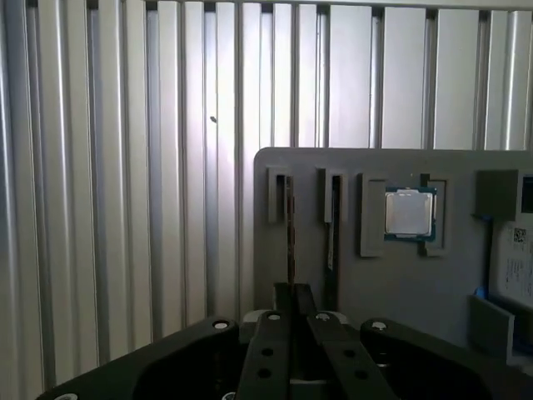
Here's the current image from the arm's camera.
How far should the jaws open to grab the square silver processor chip at (408, 206) in mm? Tell me briefly. Answer: The real width of the square silver processor chip at (408, 206) is roughly 32 mm.
